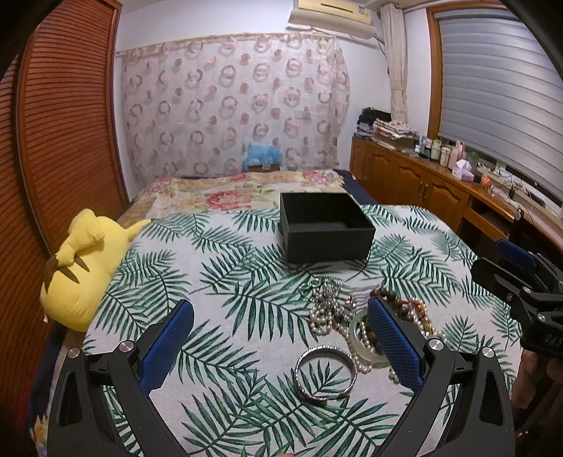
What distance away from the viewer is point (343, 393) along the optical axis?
0.159m

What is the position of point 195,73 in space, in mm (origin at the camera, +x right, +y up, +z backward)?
(-810, 1567, -1468)

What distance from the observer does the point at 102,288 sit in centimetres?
42.6

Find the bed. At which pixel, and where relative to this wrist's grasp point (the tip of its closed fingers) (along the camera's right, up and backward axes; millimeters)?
(439, 264), offset (280, -9, -177)

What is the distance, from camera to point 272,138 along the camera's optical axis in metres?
2.009

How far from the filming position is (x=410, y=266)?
0.304 m

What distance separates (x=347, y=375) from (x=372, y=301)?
12.4 cm

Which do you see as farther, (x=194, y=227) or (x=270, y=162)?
(x=270, y=162)

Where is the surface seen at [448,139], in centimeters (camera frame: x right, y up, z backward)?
(146.4, 88.2, -131.8)

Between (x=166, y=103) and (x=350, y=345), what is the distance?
2.289m

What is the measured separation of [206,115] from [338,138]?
1.391 metres

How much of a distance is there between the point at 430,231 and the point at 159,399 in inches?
21.38

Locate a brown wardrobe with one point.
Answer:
(67,140)

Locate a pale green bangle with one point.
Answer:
(366, 346)

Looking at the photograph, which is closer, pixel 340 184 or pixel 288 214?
pixel 288 214

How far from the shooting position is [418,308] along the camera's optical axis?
23.2 centimetres

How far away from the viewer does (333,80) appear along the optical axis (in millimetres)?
1719

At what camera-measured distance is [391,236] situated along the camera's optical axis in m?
0.375

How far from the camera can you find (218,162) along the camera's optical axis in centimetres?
202.3

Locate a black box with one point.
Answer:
(325,229)

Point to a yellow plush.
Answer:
[84, 266]

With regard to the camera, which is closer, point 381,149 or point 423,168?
point 423,168

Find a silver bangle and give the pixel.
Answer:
(325, 372)
